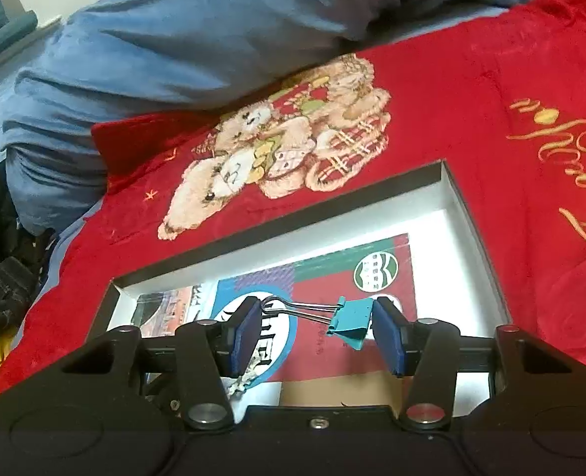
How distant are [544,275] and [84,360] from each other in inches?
8.28

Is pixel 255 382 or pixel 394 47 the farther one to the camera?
pixel 394 47

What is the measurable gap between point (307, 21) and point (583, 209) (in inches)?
16.73

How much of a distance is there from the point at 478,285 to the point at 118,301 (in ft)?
1.040

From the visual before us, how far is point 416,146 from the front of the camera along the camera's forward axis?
0.991ft

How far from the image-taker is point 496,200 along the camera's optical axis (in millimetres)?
220

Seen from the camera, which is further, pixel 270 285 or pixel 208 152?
pixel 208 152

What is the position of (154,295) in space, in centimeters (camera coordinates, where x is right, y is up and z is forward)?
(-13.3, -5.6, 33.7)

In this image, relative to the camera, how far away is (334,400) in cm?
18.9

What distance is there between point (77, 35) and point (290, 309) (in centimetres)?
60.4

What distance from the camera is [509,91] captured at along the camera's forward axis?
284 millimetres

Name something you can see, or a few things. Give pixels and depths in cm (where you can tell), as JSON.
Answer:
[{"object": "teal binder clip", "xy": [351, 321]}, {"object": "red blanket", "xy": [569, 181], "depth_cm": 19.5}]

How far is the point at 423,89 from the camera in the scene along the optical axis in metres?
0.361

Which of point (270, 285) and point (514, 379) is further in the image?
point (270, 285)

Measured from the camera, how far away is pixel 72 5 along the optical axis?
0.866 metres

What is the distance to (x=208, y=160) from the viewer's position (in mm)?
491

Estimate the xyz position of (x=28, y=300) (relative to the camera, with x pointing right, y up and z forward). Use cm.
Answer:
(-47.5, -11.8, 53.3)

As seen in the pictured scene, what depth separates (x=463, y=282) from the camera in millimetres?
197
